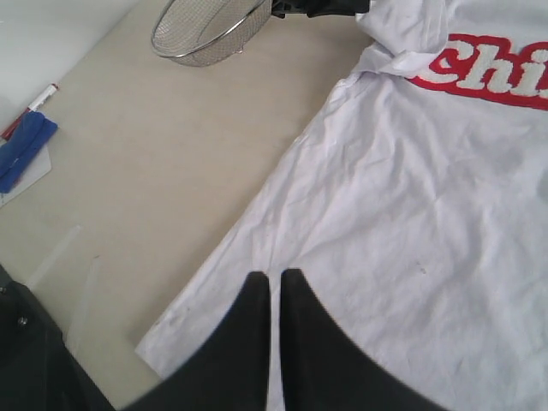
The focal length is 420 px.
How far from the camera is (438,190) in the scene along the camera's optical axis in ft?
1.280

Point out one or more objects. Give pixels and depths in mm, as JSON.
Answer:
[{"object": "shirt", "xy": [402, 247], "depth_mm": 372}, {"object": "red-capped marker", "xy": [29, 107], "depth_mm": 833}]

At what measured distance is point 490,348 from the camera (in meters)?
0.303

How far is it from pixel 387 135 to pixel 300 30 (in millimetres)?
276

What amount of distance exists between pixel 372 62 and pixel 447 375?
0.364 meters

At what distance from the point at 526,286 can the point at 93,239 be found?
1.555 ft

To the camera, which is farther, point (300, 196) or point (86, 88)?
point (86, 88)

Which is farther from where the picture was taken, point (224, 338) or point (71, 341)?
point (71, 341)

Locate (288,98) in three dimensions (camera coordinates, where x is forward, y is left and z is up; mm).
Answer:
(557, -24, 119)

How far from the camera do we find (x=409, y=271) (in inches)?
14.07

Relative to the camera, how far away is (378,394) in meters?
0.063

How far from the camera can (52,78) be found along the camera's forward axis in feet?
2.837

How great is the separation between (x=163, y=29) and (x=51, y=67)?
0.278 m

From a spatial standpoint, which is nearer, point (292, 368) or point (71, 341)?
point (292, 368)

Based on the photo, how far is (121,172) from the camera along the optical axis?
0.606 meters

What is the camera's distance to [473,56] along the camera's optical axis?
0.470 m

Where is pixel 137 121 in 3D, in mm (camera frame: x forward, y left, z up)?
(671, 211, 107)

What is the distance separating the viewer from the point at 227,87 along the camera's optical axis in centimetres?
62.9
